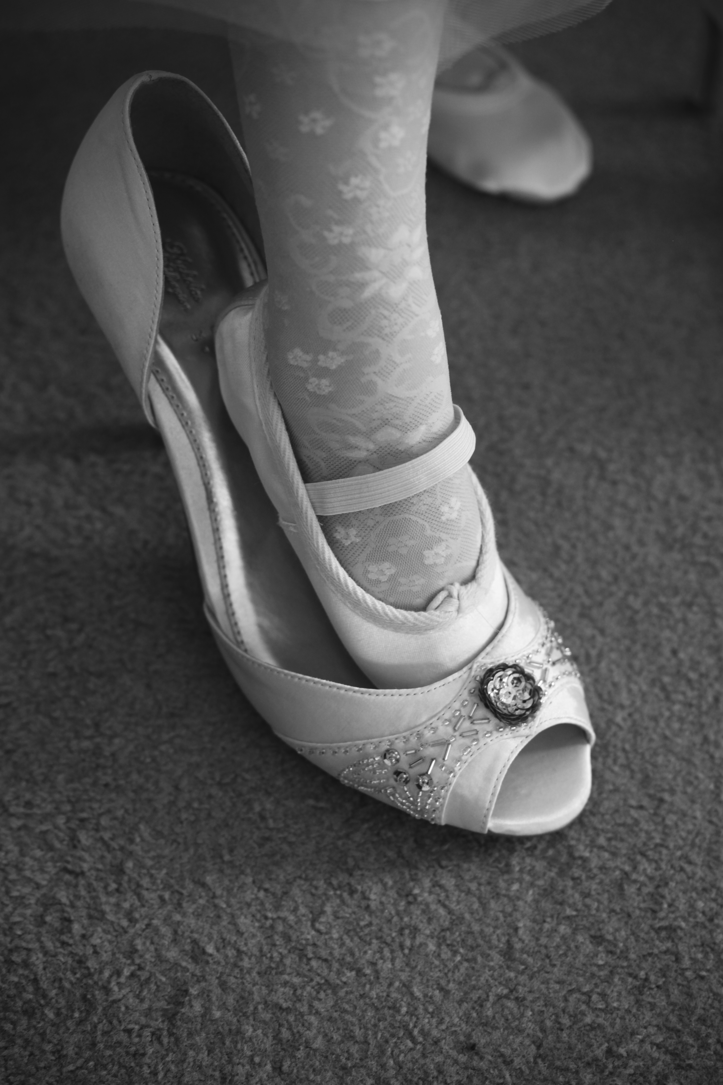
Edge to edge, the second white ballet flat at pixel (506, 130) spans 6 cm.
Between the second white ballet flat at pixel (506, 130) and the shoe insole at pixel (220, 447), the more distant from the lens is the second white ballet flat.
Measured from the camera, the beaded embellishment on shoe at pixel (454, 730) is 38 cm away.
